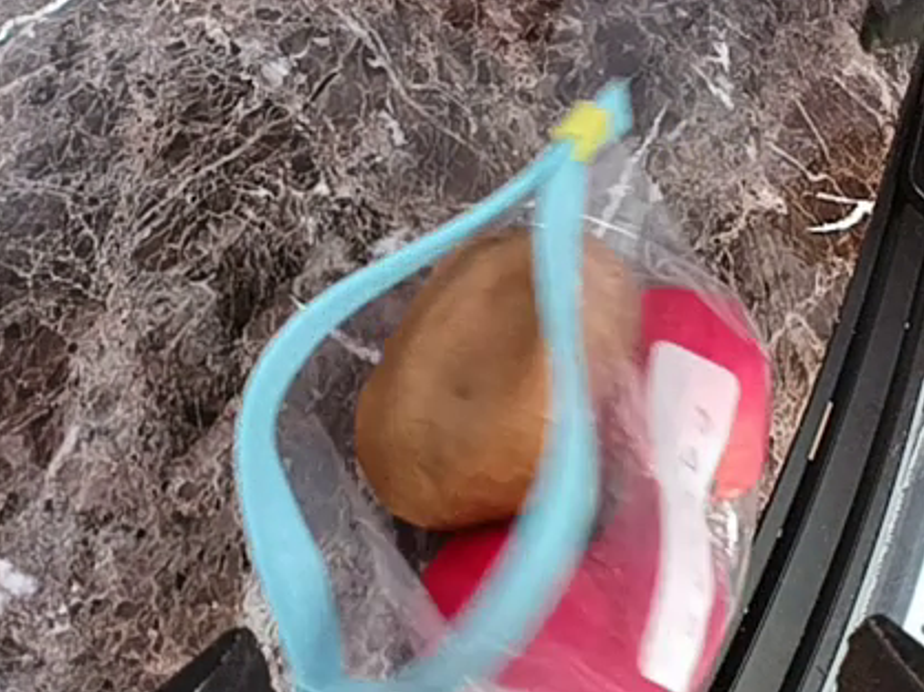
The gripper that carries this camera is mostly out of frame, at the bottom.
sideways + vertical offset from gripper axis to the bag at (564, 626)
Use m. right 0.002 m, down 0.046 m
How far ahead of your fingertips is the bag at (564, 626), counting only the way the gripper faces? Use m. 0.046 m
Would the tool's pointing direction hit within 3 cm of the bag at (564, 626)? no
